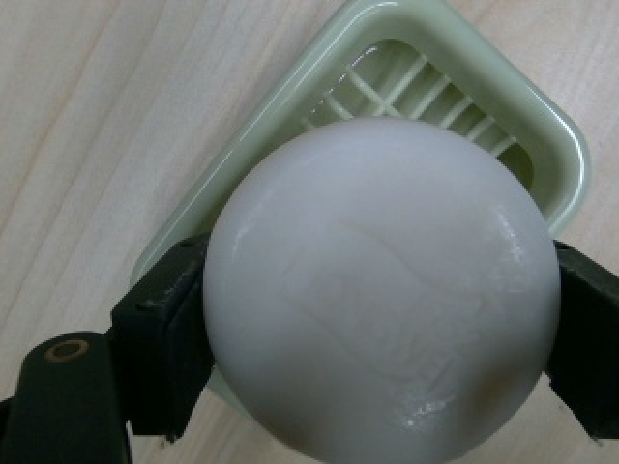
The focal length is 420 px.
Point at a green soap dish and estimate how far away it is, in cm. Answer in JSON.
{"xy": [397, 60], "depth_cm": 13.3}
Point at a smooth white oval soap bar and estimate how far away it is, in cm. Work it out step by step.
Location: (383, 267)
Opposite edges: (206, 290), (558, 290)
Apparent size = 558 - 206 = 352 px
Physical size ≈ 6.3 cm
Distance from the camera = focal length × physical size / apparent size = 420 × 6.3 / 352 = 7.5 cm
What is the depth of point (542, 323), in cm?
7.3
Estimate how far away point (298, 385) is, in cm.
7.3
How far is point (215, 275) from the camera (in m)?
0.074
